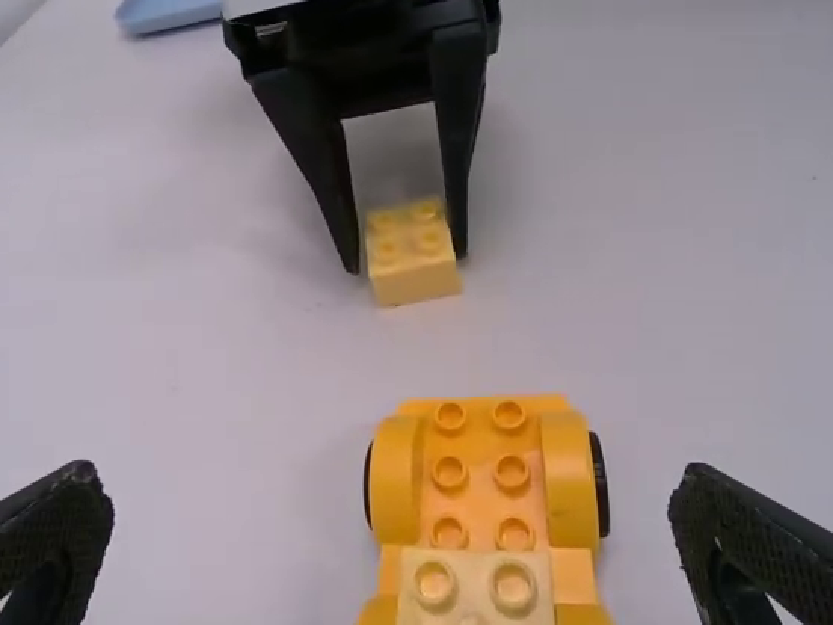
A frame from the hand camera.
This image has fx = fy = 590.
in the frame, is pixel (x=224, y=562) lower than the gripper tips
yes
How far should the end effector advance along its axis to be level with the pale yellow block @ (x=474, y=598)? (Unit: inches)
around 0.4 in
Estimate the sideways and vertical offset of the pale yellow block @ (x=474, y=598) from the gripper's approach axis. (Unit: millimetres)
right: 18 mm; down: 40 mm
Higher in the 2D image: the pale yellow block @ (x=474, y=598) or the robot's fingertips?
the robot's fingertips
